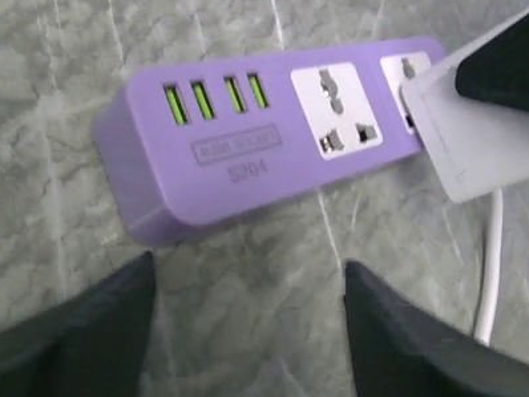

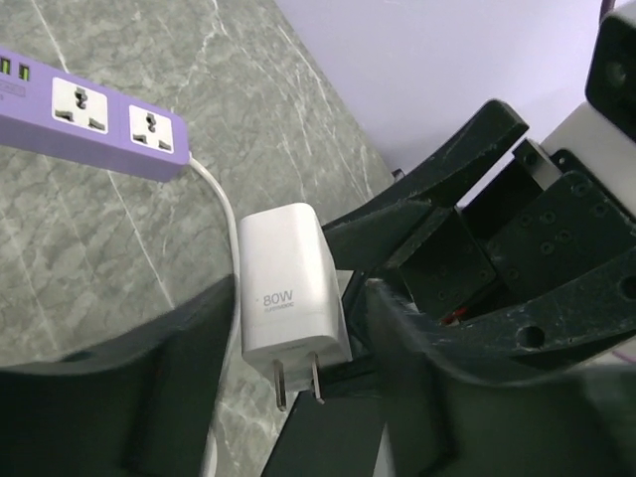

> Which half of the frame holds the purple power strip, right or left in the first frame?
left
